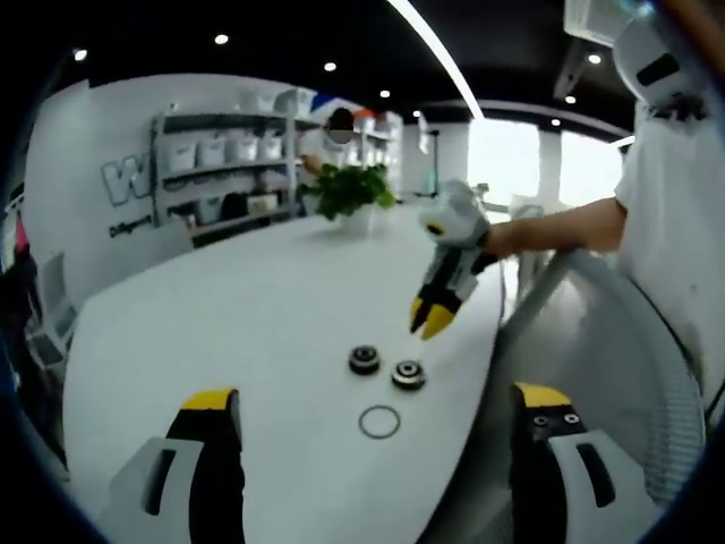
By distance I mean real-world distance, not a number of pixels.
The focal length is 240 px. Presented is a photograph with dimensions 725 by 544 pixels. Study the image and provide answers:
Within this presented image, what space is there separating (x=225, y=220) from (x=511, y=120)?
537.0cm

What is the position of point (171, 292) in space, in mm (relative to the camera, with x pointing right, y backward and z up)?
(-561, -511, -40)

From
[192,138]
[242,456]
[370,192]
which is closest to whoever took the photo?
[242,456]

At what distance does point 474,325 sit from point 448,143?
533.2 cm

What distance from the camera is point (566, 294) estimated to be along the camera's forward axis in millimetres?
245

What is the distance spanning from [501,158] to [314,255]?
498.7 centimetres

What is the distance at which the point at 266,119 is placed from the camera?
1.999 metres

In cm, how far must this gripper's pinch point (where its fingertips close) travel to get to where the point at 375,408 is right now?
15.9

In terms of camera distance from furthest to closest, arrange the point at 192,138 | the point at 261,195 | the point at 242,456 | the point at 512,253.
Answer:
the point at 261,195
the point at 192,138
the point at 512,253
the point at 242,456

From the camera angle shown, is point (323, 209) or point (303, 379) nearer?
point (303, 379)

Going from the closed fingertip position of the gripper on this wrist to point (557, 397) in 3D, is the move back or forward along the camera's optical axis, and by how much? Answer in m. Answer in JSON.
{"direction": "back", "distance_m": 0.040}

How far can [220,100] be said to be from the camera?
1.760m

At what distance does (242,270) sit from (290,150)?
2099 mm

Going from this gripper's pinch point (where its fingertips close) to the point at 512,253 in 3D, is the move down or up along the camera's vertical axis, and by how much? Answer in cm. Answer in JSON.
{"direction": "up", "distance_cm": 9.7}

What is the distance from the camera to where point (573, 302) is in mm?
226

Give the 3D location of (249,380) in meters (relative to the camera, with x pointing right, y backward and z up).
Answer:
(-0.163, -0.277, -0.138)

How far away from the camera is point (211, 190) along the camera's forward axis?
2.137 metres

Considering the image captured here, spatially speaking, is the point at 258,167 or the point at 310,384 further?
the point at 258,167

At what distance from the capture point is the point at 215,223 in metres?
1.883

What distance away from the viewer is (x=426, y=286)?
328 millimetres

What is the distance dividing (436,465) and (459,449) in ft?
0.097

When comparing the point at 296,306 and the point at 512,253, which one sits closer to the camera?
the point at 512,253

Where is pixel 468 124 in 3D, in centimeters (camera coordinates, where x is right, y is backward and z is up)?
(212.9, -411.1, 334.0)

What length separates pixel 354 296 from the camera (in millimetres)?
496

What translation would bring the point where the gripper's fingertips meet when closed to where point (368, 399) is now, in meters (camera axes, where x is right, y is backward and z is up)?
(-0.005, -0.143, -0.083)

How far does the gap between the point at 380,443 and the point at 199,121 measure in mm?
2651

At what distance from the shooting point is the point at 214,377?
0.271 meters
